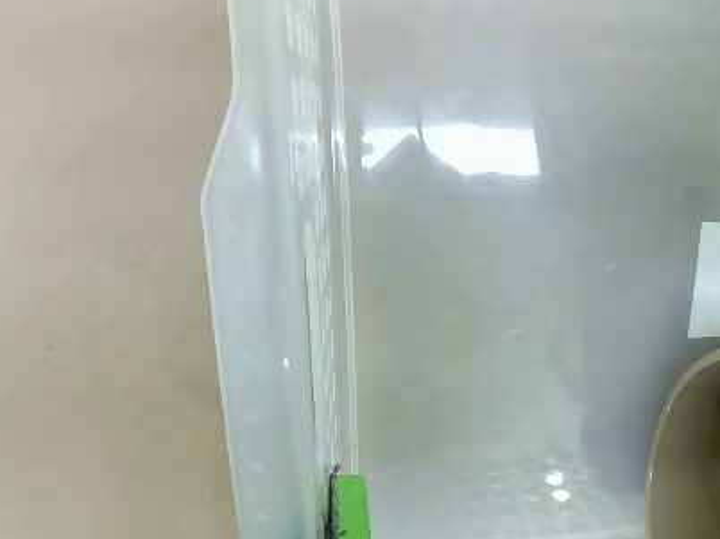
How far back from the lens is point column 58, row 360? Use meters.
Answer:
0.189 m
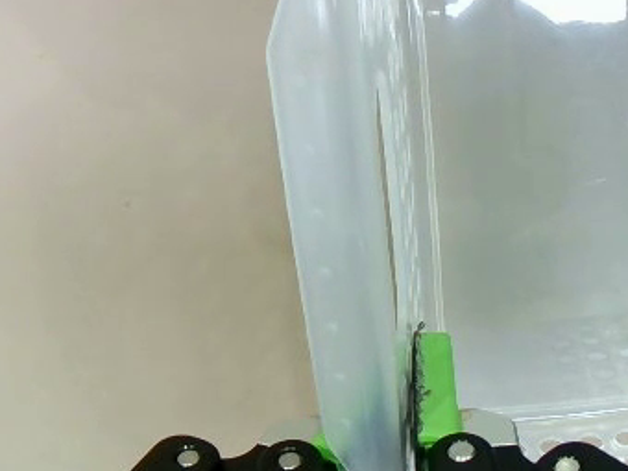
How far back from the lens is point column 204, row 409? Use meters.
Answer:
0.232 m
